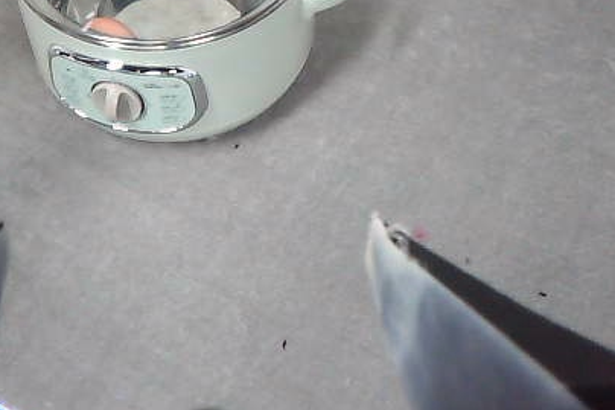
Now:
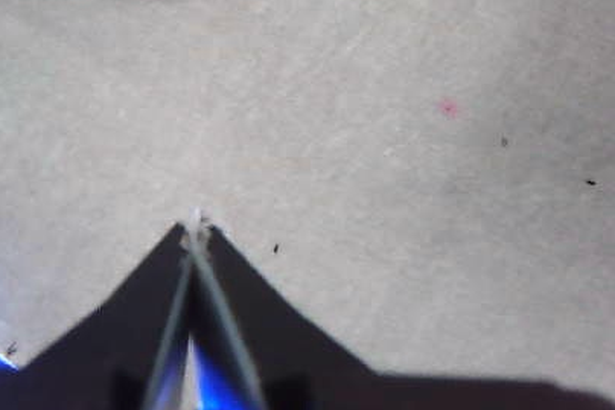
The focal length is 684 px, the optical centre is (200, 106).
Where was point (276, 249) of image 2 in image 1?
[284, 344]
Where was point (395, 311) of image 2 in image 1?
[388, 400]
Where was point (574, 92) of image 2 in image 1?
[519, 224]
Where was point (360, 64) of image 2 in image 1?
[347, 201]
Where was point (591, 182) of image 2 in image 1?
[543, 293]
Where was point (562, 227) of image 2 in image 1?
hidden
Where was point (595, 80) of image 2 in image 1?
[534, 215]
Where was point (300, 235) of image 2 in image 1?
[304, 333]
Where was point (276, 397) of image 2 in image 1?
on the gripper
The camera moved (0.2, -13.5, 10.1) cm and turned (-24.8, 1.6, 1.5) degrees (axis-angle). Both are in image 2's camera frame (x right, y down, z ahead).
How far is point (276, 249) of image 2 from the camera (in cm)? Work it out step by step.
Same point in image 1: (284, 344)
Lens distortion: small
Corrected for the turn = (284, 344) rotated by (24.8, -1.6, -1.5) degrees = (263, 37)
Parallax in y = 37 - 249 = -212 px
Pixels from centre = 37 - 106 = -69 px
Depth = (focal length * move down - pixels from centre * move ahead) / parallax = (684 * (-13.5) - (-69) * 10.1) / (-212) = (-9234 - (-696.9)) / (-212) = -8537.1 / (-212) = 40.3 cm
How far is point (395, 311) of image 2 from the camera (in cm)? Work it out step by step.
Same point in image 1: (388, 400)
Lens distortion: small
Corrected for the turn = (388, 400) rotated by (24.8, -1.6, -1.5) degrees = (357, 83)
Parallax in y = 83 - 311 = -228 px
Pixels from centre = 83 - 106 = -23 px
Depth = (focal length * move down - pixels from centre * move ahead) / parallax = (684 * (-13.5) - (-23) * 10.1) / (-228) = (-9234 - (-232.3)) / (-228) = -9001.7 / (-228) = 39.5 cm
